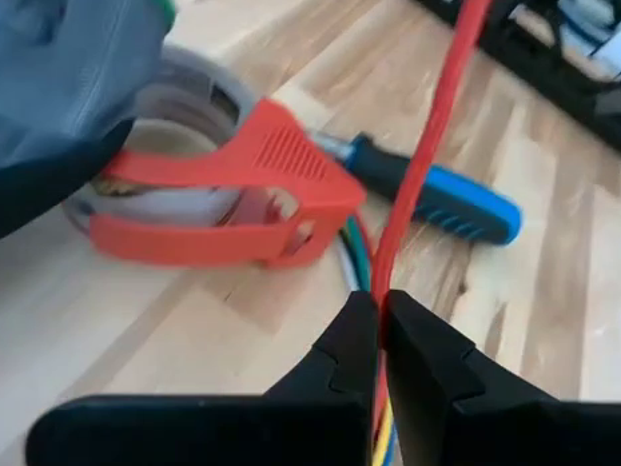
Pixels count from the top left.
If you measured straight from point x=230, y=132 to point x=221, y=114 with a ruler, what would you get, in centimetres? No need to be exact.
A straight line from point x=230, y=132 to point x=221, y=114 would be 1 cm long.
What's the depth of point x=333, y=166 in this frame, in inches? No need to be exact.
Relative to the camera, point x=333, y=166 sits at a depth of 7 in.
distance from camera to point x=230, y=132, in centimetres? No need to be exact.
Point x=230, y=132 is at a depth of 22 cm.
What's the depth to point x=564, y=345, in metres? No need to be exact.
Relative to the camera, point x=564, y=345 sits at a depth of 0.27 m.
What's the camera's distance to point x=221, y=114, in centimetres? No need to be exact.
Along the camera's viewing axis, point x=221, y=114 is 22 cm out.
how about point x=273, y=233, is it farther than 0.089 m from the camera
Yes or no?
Yes
